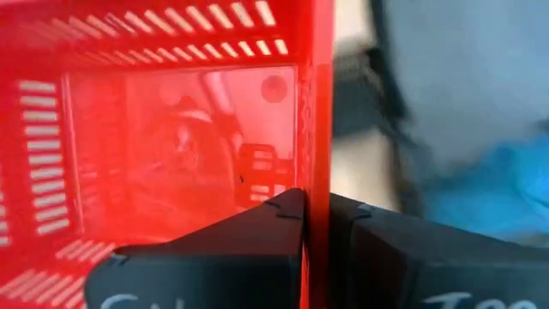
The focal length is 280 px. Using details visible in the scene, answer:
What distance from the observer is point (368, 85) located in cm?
34.8

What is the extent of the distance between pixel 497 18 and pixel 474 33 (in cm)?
3.2

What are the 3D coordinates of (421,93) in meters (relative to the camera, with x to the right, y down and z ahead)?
(0.178, -0.078, 0.339)

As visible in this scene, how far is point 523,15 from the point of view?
339 millimetres

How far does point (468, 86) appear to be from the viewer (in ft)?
1.098

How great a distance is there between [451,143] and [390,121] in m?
0.075

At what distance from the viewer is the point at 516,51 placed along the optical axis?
33.3cm

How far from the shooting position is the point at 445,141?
32.7 centimetres

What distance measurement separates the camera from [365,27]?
1.209ft

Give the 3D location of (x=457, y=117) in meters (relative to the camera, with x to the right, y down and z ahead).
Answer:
(0.217, -0.048, 0.331)

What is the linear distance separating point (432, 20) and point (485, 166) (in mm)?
196

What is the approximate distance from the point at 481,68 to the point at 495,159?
0.371 ft

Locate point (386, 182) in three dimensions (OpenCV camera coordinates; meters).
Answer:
(0.127, 0.029, 0.322)

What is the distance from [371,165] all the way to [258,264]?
1.024 ft

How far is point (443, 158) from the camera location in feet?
1.063

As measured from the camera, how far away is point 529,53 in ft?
1.084

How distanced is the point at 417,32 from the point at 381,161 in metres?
0.179

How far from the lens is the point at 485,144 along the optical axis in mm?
322
